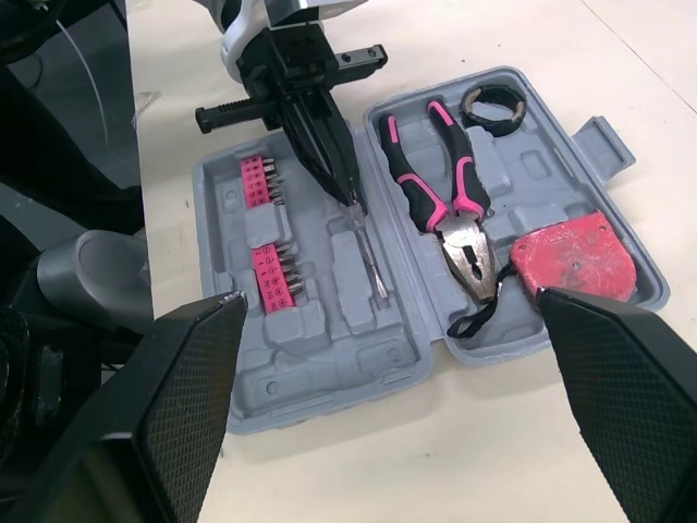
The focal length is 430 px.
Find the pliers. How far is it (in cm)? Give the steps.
Pixel: (465, 245)
Edges: (411, 217), (485, 191)
Apparent span = √((485 - 411)² + (217 - 191)²) = 78 px
Physical span ≈ 4.9 cm
Distance = focal length × physical span / apparent span = 430 × 4.9 / 78 = 27.0 cm
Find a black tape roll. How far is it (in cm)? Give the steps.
Pixel: (499, 95)
Edges: (462, 98), (522, 118)
Apparent span = √((522 - 462)² + (118 - 98)²) = 63 px
Physical span ≈ 4.4 cm
Distance = focal length × physical span / apparent span = 430 × 4.4 / 63 = 30.0 cm
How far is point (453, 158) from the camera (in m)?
0.282
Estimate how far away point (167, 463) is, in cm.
6.1
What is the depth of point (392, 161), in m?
0.290
